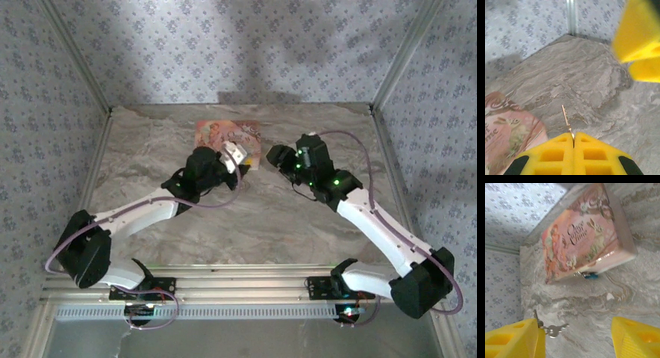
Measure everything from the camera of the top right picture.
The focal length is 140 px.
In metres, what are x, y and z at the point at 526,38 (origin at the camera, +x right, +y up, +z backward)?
(-0.188, 0.201, -0.583)

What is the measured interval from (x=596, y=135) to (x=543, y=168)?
11.54 inches

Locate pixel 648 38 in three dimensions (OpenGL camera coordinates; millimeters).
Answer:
(37, 24, -70)

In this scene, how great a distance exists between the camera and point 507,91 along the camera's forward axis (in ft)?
1.536

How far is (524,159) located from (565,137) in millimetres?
28

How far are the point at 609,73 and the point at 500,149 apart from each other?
1.285 ft

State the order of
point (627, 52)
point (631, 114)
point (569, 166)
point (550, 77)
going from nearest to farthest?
1. point (569, 166)
2. point (627, 52)
3. point (631, 114)
4. point (550, 77)

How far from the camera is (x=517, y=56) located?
575 millimetres

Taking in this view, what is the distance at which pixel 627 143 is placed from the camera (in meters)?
0.314

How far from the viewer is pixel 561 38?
0.726 m

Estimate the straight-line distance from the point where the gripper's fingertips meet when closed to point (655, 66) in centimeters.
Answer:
9.5

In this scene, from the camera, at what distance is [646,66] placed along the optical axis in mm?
128

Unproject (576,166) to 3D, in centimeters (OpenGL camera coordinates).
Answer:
(0.2, -3.2, -5.7)

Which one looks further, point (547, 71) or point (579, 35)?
point (579, 35)

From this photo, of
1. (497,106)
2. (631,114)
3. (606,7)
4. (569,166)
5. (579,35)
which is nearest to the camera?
(569,166)

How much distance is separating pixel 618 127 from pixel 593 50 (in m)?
0.370

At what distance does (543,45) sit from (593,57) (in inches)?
9.88

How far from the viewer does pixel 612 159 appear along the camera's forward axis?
6.1 centimetres

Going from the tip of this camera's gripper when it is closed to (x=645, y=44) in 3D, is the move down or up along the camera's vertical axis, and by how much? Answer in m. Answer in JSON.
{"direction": "up", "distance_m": 0.057}

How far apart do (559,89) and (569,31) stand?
45.5cm

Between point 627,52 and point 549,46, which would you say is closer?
point 627,52

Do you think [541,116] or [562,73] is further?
[562,73]

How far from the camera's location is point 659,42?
0.068 metres

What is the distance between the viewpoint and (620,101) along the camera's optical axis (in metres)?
0.403

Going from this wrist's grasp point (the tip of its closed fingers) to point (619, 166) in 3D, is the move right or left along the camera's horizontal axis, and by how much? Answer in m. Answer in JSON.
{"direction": "right", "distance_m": 0.018}

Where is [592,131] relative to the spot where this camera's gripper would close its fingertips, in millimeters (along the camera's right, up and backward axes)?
(48, -70, -249)

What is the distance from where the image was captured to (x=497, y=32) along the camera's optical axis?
0.480 meters
